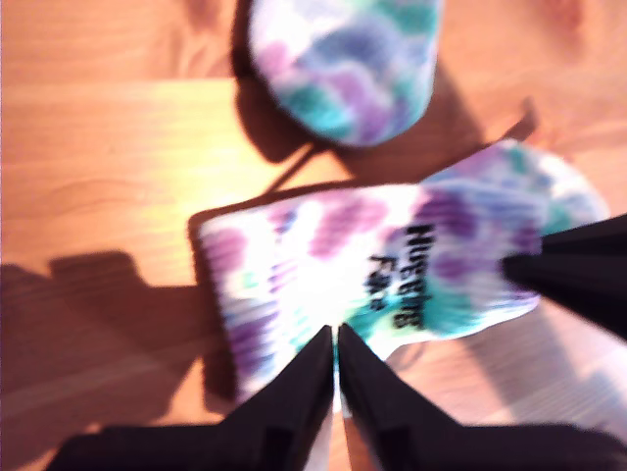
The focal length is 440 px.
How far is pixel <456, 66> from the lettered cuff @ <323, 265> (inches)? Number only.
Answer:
4.7
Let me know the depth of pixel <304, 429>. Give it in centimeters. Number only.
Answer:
8.2
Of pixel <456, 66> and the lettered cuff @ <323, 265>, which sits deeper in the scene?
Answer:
pixel <456, 66>
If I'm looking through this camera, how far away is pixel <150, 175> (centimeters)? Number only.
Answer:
15.3
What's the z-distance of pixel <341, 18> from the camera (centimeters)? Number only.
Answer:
16.6
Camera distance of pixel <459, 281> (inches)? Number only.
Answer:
7.0
